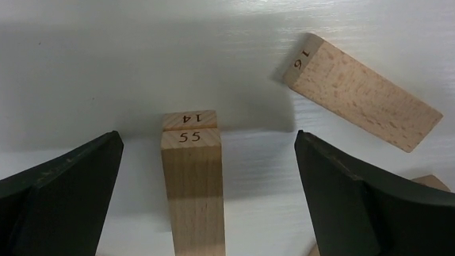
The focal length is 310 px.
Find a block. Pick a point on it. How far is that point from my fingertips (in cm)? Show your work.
Where the fingertips would meet: pixel (206, 139), depth ≈ 14.9 cm
Block: pixel (323, 74), depth ≈ 13.1 cm
Forward = object depth - fingertip depth = 13.1 - 14.9 = -1.8 cm
Right of the fingertips ≈ 5.1 cm
Down from the fingertips ≈ -3.0 cm
Distance = √(forward² + right² + down²) = √((-1.8)² + 5.1² + (-3.0)²) = 6.2 cm
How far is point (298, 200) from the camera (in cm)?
17.7
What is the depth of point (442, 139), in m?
0.168
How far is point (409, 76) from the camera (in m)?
0.150
